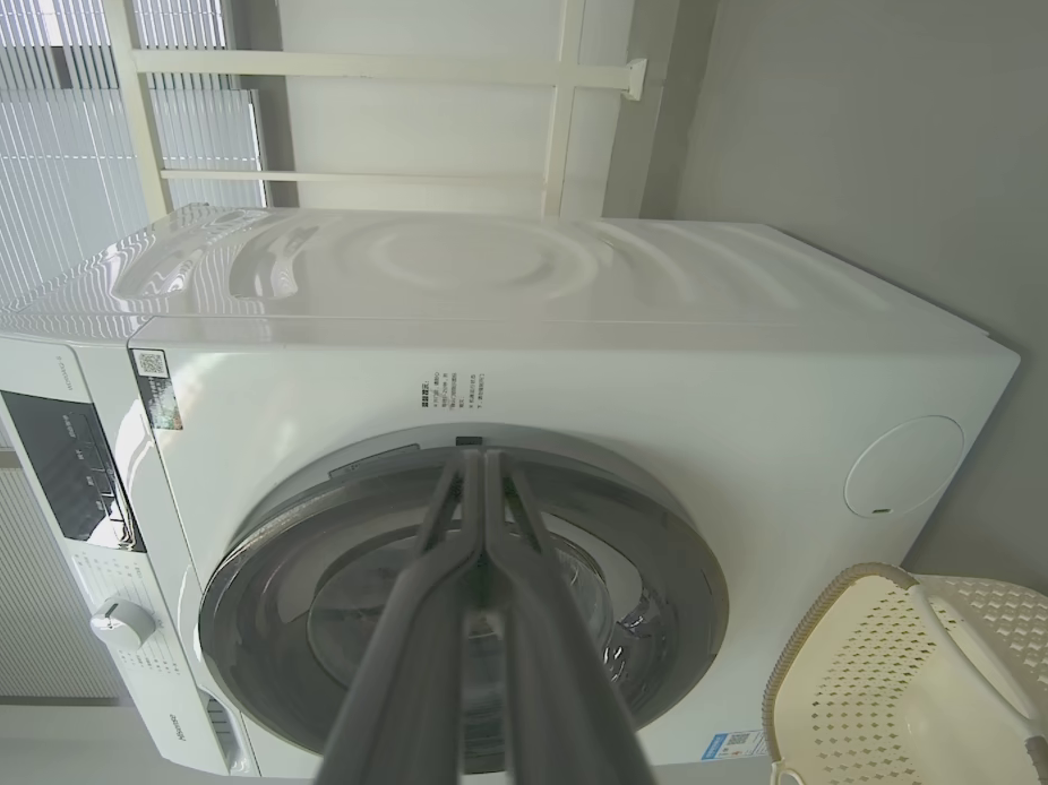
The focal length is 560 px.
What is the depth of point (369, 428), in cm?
42.9
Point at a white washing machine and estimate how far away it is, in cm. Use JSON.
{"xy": [737, 402], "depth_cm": 42.7}
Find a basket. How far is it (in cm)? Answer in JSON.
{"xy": [944, 687], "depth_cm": 50.9}
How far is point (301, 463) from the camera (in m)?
0.443
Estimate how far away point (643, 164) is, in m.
1.085
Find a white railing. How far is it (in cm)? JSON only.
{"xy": [561, 74], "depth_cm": 100.9}
